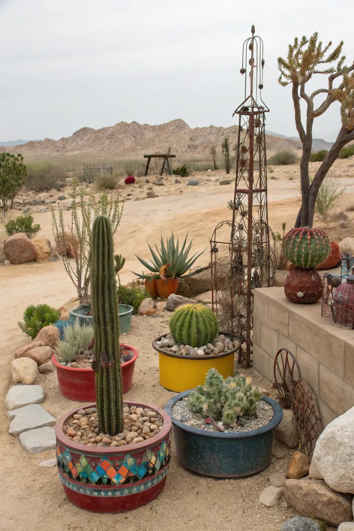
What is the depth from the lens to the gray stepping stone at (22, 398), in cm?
507.8
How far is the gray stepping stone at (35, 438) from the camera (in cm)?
427.3
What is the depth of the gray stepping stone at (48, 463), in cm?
397.9
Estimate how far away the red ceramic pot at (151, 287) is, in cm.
839.8
